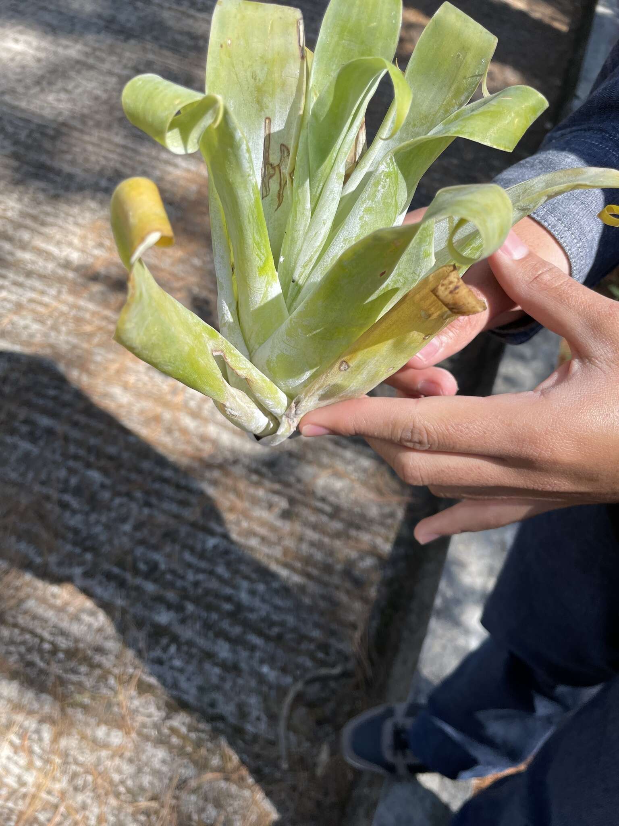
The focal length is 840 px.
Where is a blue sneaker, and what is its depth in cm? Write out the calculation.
Location: (382, 741)
Opposite edges: (341, 731), (429, 769)
Apparent size = √((429 − 341)² + (769 − 731)²) = 96 px
Physical size ≈ 10.0 cm
Distance = focal length × physical size ÷ apparent size = 840 × 10.0 ÷ 96 = 87.5 cm
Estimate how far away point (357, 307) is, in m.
0.50
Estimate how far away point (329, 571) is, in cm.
97.2
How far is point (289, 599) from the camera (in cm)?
94.5
